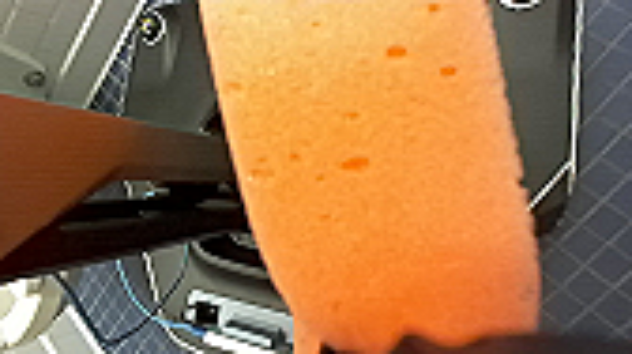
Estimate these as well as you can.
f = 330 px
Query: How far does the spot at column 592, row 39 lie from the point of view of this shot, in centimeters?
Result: About 56.3 centimeters.
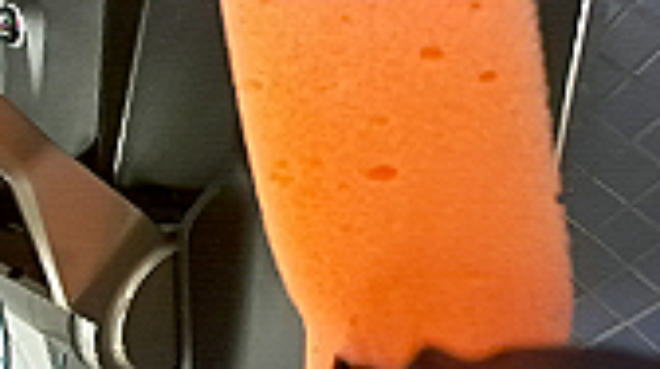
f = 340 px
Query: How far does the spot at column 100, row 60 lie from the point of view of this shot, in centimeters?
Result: About 37.0 centimeters.
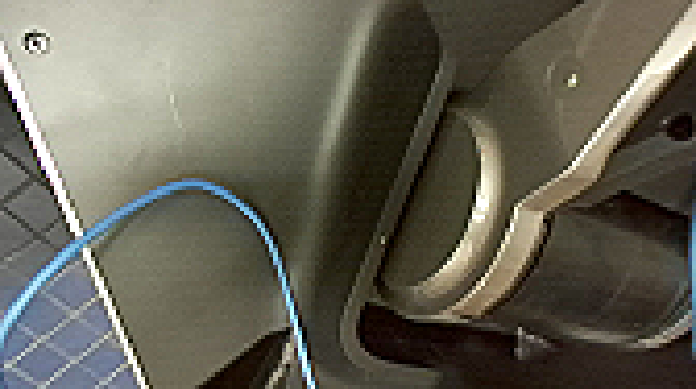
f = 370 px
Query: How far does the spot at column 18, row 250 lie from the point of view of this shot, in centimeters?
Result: About 45.1 centimeters.
